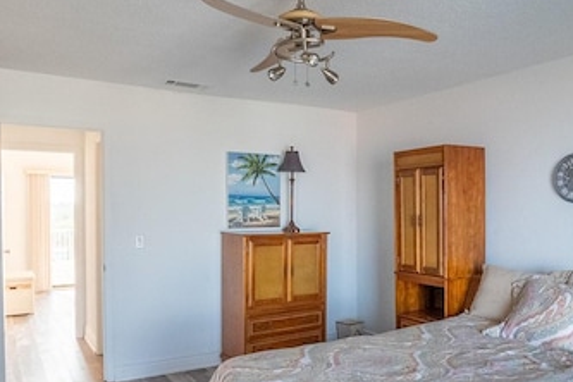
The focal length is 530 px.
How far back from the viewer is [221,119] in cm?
492

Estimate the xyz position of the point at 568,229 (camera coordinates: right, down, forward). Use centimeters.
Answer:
(192, 26, 346)

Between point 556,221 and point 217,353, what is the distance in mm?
3061

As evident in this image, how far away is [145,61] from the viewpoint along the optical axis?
3782 mm

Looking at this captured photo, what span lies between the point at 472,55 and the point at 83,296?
185 inches

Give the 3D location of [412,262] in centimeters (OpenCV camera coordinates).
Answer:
(100, 57, 409)

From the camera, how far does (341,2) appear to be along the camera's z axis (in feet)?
8.61

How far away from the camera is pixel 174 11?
2.86 meters

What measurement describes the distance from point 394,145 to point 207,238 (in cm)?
196

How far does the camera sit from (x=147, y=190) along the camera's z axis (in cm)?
459

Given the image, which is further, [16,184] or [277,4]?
[16,184]

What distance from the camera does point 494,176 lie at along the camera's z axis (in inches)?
158

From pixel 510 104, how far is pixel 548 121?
14.2 inches

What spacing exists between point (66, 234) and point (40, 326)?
419cm

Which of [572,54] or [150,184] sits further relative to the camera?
[150,184]

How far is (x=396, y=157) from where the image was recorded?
4.28m

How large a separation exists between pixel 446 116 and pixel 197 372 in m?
3.07

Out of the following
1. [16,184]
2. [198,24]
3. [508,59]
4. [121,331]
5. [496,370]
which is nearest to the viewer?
[496,370]

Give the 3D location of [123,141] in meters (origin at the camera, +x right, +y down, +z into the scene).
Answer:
(-1.31, -0.39, 4.51)

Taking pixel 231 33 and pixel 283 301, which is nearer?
pixel 231 33

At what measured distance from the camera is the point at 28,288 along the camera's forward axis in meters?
7.62

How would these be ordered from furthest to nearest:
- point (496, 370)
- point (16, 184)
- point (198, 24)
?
point (16, 184) > point (198, 24) > point (496, 370)

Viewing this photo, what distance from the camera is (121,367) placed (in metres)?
4.42
